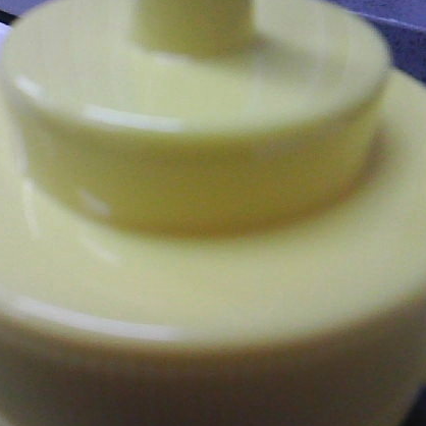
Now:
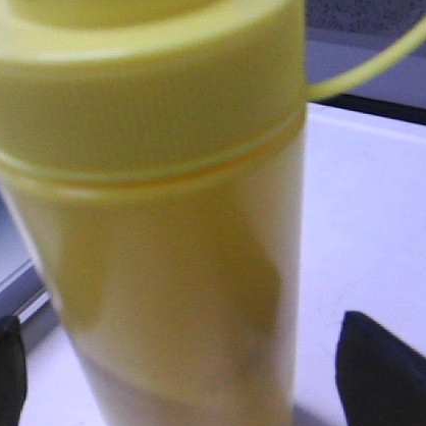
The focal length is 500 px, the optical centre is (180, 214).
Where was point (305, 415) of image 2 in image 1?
out of view
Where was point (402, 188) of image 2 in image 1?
out of view
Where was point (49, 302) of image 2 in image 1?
hidden
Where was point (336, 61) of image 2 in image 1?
hidden
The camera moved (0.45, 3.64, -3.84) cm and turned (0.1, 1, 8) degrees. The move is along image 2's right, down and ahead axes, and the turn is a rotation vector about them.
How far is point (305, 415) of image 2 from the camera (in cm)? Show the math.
Same point in image 1: out of view, so can't triangulate
Depth ≈ 19.6 cm
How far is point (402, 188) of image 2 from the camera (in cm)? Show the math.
Same point in image 1: out of view, so can't triangulate
Depth ≈ 29.5 cm
